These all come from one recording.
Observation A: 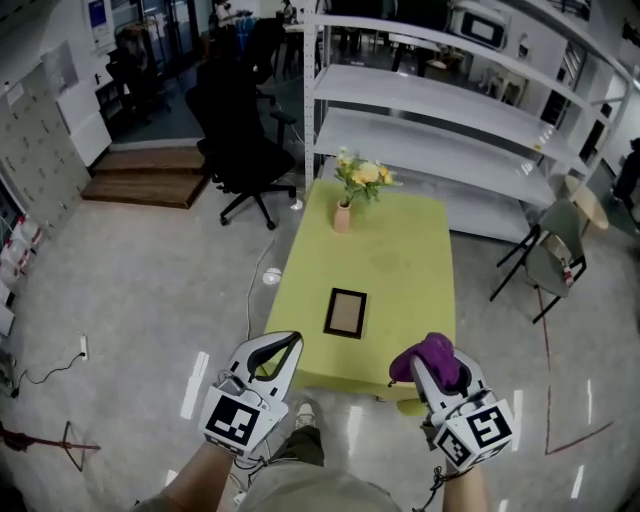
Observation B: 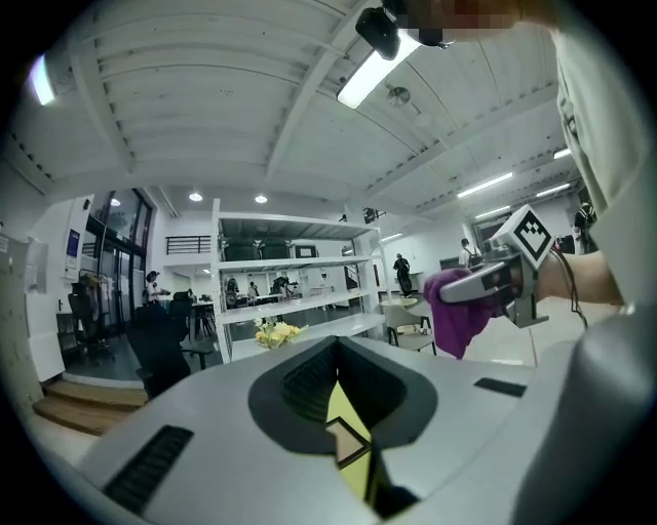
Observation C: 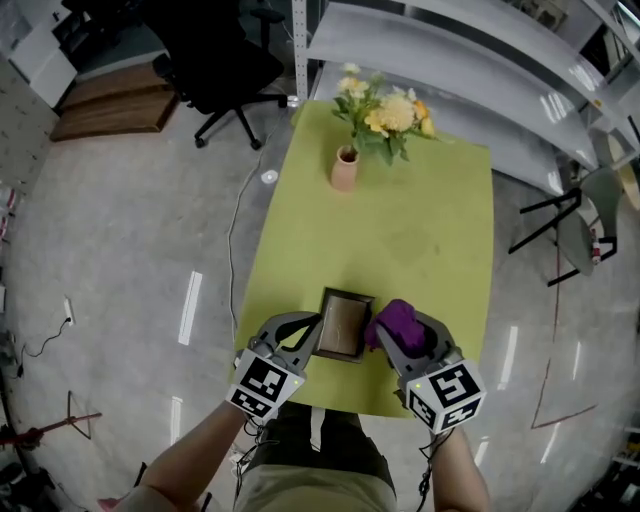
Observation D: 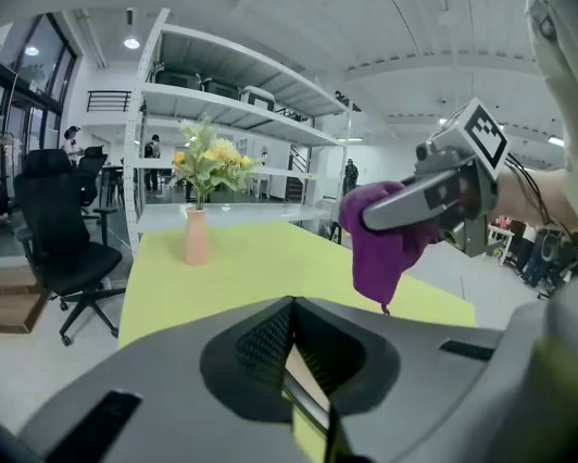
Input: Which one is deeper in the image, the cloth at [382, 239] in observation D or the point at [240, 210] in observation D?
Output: the point at [240, 210] in observation D
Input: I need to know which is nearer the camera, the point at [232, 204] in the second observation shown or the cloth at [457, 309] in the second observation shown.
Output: the cloth at [457, 309] in the second observation shown
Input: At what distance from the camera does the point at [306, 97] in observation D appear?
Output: 1.40 m
